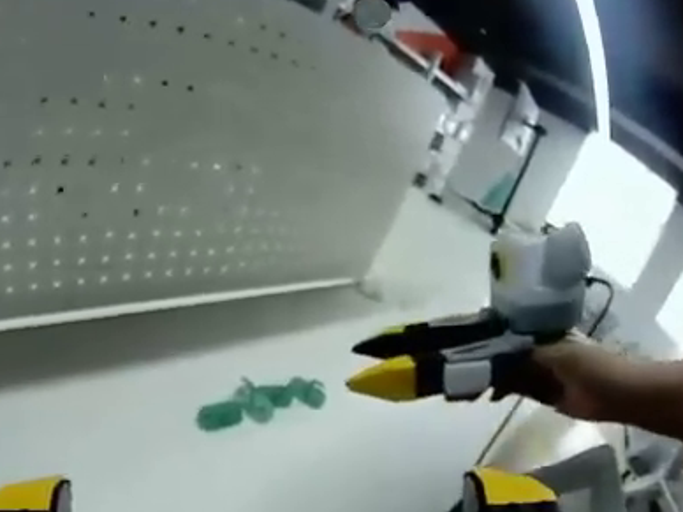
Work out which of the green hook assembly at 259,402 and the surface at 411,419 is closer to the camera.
the green hook assembly at 259,402
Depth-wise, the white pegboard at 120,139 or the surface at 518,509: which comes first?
the surface at 518,509
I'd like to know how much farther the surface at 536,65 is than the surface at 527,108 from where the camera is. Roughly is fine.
190 cm
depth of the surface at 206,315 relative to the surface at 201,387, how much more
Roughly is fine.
10 cm
